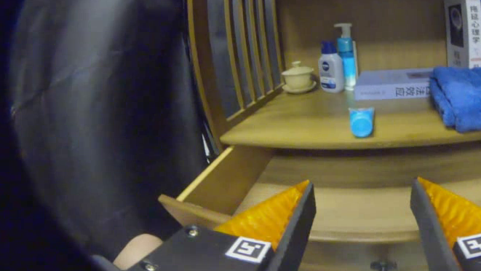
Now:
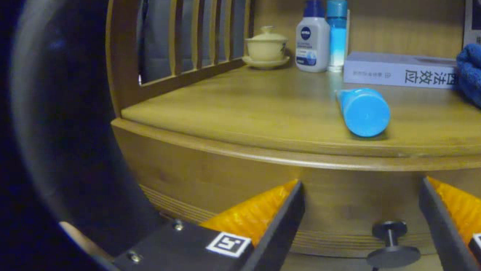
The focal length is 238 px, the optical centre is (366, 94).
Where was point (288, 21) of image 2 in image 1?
[310, 53]
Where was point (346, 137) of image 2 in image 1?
[354, 137]
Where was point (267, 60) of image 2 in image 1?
[301, 88]
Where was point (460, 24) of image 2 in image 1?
[443, 39]
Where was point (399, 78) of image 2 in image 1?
[392, 93]
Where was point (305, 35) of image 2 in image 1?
[325, 67]
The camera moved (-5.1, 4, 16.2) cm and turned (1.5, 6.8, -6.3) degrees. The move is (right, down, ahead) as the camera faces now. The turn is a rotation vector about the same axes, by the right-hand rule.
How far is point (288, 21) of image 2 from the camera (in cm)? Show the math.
Same point in image 1: (310, 53)
Lens distortion: too large to triangulate
Estimated depth ≈ 45.5 cm
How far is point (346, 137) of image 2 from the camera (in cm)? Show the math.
Same point in image 1: (354, 137)
Lens distortion: too large to triangulate
Estimated depth ≈ 16.3 cm
